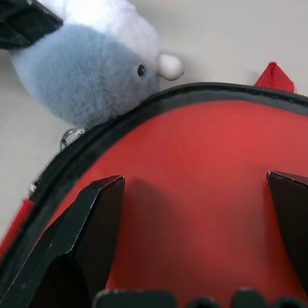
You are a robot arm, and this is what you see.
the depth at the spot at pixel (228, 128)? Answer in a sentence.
The z-distance from the camera to the spot at pixel (228, 128) is 120 mm.

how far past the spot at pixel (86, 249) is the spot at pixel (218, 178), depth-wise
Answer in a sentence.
Relative to the camera, the spot at pixel (218, 178) is deeper than the spot at pixel (86, 249) by 43 mm.

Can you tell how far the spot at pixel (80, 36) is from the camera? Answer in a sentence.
The camera's distance to the spot at pixel (80, 36) comes out to 111 mm.

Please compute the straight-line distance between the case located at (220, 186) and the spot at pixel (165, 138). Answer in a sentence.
Going straight from the case located at (220, 186) to the spot at pixel (165, 138) covers 34 mm.

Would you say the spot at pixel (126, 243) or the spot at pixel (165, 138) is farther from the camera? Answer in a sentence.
Of the pair the spot at pixel (126, 243) and the spot at pixel (165, 138), the one farther out is the spot at pixel (165, 138).

